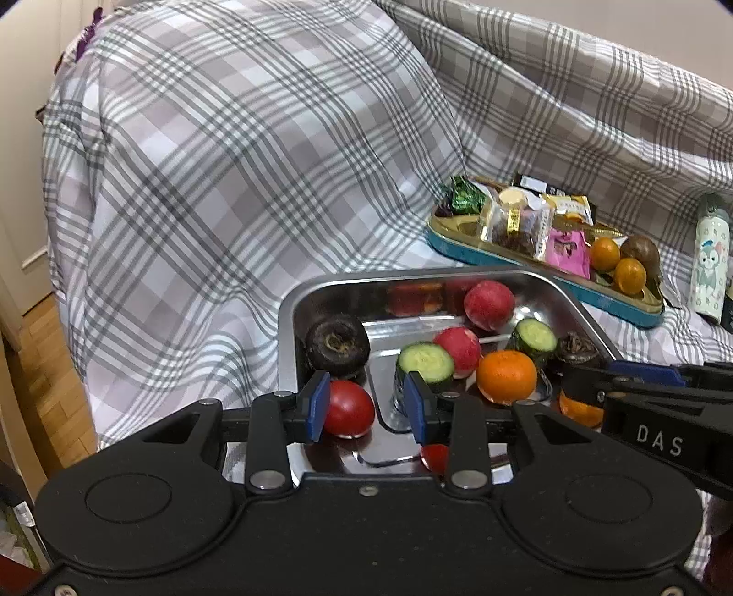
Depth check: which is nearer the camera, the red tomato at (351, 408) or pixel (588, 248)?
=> the red tomato at (351, 408)
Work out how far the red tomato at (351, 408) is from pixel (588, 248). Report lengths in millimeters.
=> 316 mm
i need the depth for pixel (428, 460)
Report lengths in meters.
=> 0.168 m
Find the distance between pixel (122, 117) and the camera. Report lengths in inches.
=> 7.3 in
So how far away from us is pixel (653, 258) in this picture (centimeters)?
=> 30.0 cm
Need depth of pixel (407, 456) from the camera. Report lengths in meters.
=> 0.194 m
